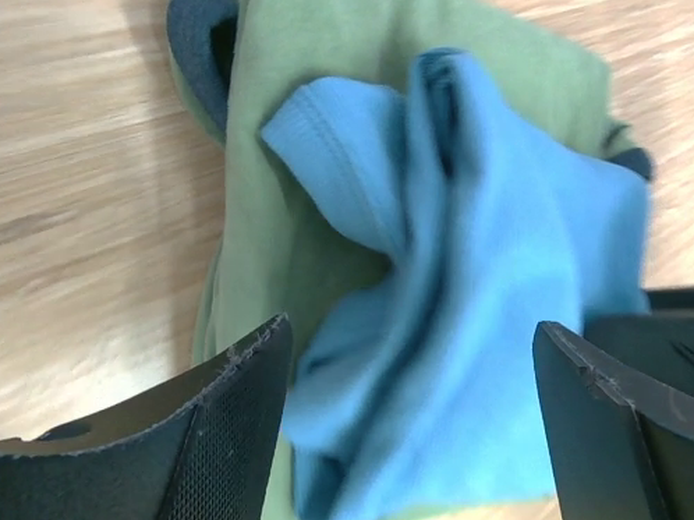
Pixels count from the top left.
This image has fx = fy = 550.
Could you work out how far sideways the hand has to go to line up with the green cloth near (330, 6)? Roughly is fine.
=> left by 0.03m
